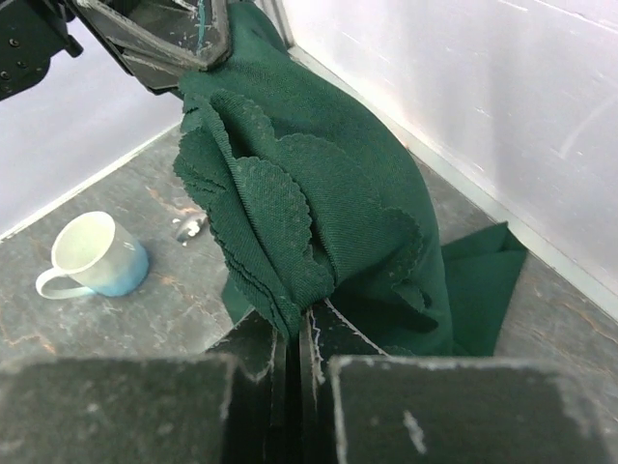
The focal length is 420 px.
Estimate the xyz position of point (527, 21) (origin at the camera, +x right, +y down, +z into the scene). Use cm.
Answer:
(17.5, -16.8, 33.6)

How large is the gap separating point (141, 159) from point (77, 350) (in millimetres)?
323

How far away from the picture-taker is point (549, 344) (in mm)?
409

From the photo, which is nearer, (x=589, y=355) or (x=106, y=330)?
(x=589, y=355)

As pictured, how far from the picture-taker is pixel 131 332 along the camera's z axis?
0.528 meters

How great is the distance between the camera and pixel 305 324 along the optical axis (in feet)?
0.312

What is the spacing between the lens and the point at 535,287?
0.439 metres

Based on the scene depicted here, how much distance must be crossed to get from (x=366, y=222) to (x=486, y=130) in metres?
0.399

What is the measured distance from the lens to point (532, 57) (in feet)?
1.157

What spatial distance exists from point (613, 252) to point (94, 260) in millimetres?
554

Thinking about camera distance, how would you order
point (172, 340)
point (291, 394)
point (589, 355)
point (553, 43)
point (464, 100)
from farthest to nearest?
point (172, 340), point (464, 100), point (589, 355), point (553, 43), point (291, 394)

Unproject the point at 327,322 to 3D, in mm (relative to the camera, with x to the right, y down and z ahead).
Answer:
(4, 21, 96)

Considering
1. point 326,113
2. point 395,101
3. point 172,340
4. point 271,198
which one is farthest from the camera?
point 395,101

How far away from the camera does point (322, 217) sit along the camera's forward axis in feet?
0.371

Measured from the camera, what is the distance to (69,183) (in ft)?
2.525

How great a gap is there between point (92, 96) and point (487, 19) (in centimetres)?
61.3

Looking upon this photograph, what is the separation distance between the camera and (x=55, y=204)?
73.0 cm

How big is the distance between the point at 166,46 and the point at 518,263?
1.371ft

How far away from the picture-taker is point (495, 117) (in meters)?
0.434

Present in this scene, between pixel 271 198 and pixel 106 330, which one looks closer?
pixel 271 198

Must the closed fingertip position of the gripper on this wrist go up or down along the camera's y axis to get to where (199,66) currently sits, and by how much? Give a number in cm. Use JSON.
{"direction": "up", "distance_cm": 8.2}

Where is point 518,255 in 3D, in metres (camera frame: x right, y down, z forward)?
(0.228, 0.026, 0.459)

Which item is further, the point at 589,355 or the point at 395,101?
the point at 395,101

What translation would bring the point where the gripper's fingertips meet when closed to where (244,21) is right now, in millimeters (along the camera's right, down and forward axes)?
(-22, -104, 23)

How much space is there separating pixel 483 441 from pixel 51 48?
0.307m

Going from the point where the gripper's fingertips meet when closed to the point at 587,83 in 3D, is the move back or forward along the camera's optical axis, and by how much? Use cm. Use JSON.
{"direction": "forward", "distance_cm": 17.4}

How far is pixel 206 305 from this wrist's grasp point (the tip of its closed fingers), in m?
0.399
